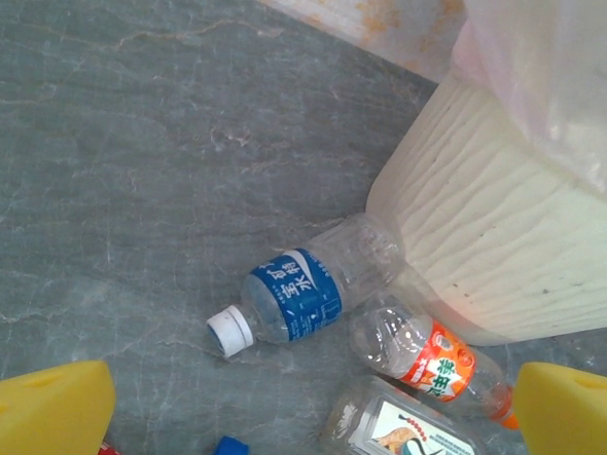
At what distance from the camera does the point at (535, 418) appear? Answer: 3.4in
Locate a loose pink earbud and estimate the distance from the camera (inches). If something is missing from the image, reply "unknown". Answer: unknown
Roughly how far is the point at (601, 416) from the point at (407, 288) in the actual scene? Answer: 10.2in
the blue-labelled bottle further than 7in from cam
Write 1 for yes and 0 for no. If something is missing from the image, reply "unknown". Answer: 1
